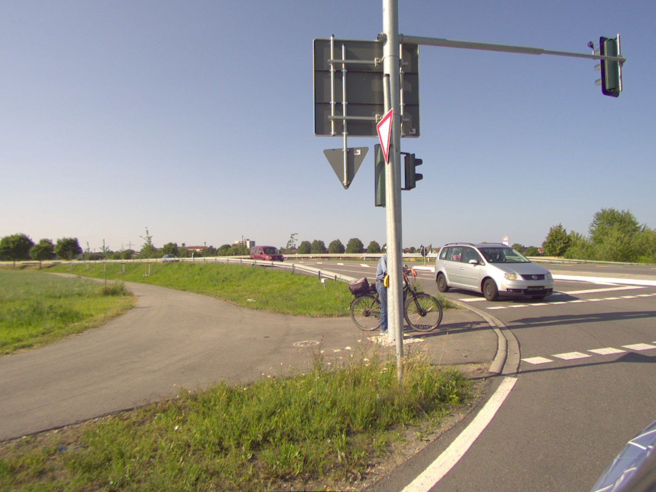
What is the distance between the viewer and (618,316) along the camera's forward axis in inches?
336

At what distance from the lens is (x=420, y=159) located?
7241mm

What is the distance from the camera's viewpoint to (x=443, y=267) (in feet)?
46.7

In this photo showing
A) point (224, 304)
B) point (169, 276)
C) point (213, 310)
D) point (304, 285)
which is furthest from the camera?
point (169, 276)

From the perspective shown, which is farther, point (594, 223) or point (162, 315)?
point (594, 223)

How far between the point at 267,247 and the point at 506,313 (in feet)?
95.7

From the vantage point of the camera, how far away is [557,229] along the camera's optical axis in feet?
150

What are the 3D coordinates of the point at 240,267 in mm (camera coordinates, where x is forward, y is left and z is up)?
(32589, 7033, -1677)

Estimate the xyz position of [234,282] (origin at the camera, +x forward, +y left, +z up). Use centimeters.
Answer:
(2846, 658, -249)

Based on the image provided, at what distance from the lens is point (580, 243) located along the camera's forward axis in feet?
167

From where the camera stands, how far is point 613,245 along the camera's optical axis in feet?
132

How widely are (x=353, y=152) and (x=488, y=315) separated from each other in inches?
182

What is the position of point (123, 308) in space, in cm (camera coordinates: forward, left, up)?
(1379, 703, -206)

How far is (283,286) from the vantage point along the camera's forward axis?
20088mm

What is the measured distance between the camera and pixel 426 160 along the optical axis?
288 inches

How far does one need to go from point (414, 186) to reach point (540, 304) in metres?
5.85

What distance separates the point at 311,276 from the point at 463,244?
9874 mm

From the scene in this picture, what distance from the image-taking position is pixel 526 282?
1107 cm

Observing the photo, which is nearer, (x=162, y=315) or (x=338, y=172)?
(x=338, y=172)

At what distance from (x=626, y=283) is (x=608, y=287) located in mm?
1731

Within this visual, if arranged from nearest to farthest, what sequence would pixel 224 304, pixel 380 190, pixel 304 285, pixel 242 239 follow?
pixel 380 190 → pixel 224 304 → pixel 304 285 → pixel 242 239

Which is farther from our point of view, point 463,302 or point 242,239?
point 242,239

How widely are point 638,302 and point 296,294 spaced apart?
33.8 ft
